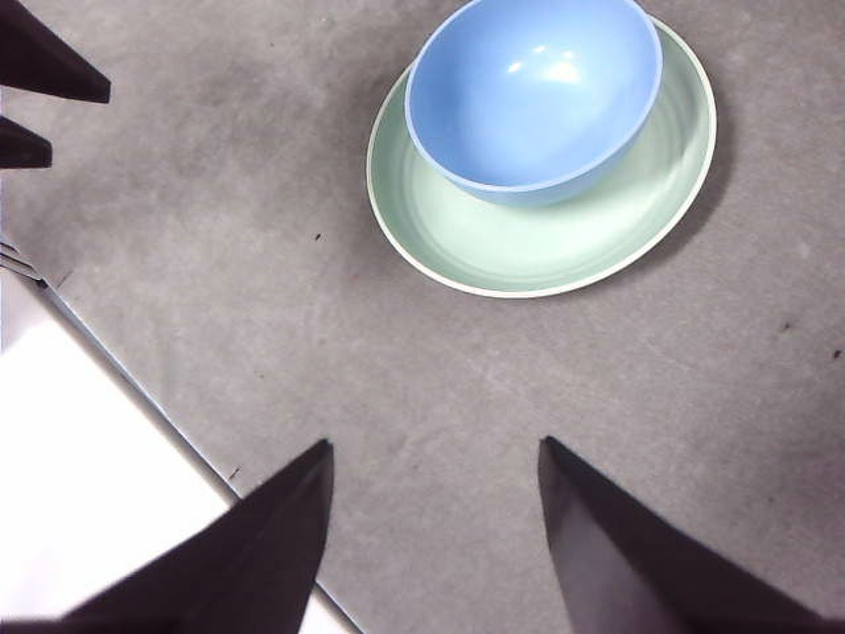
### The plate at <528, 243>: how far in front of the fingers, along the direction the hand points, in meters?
0.232 m

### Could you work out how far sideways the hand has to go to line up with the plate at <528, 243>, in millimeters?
Right 55 mm

